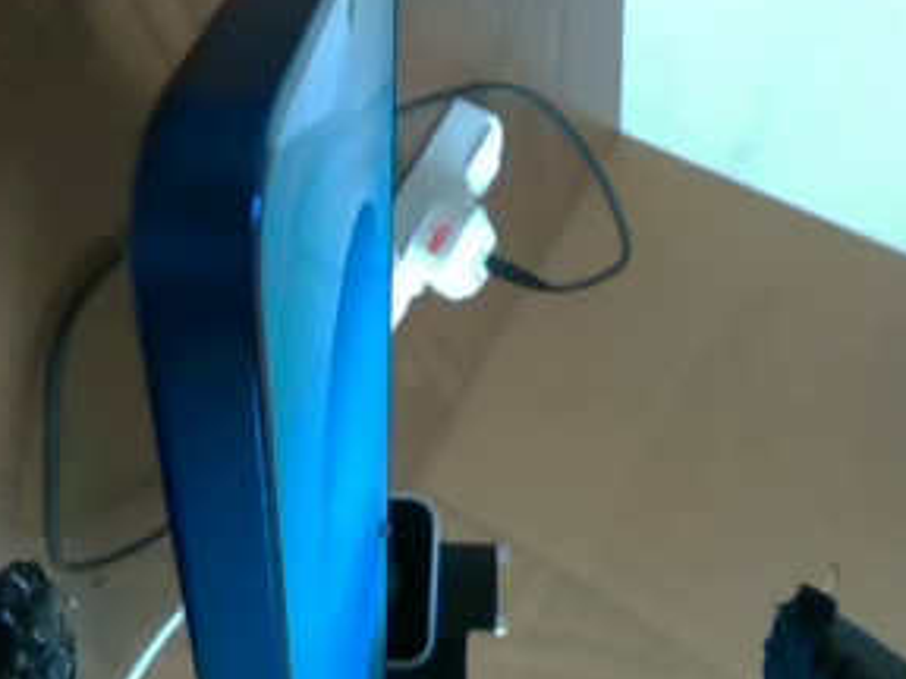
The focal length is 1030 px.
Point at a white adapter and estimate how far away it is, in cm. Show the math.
Location: (445, 234)
Endpoints: (440, 293), (453, 102)
Size in pixels = sqrt((453 - 440)**2 + (293 - 102)**2) = 191 px
Actual size ~ 11.0 cm
Distance = focal length * actual size / size in pixels = 1030 * 11.0 / 191 = 59.3 cm
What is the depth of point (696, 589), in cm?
89.2
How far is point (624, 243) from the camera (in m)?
1.006
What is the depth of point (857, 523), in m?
0.876
